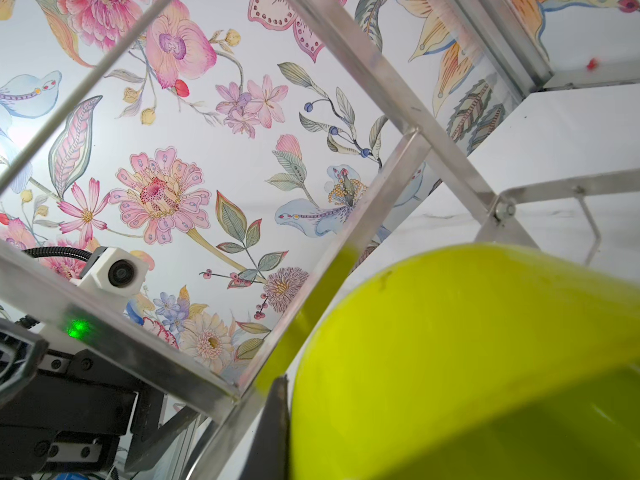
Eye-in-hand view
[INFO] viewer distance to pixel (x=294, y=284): 50 cm
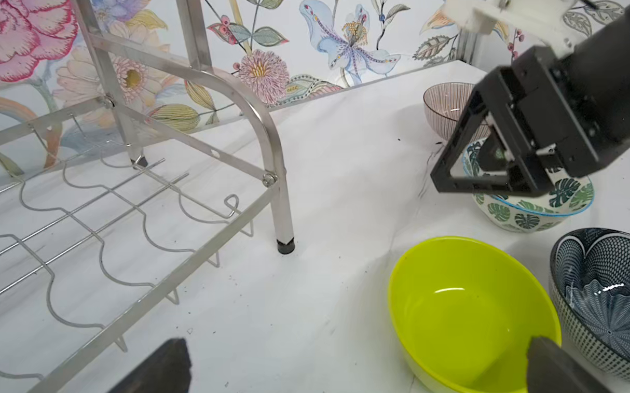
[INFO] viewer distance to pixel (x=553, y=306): 23 cm
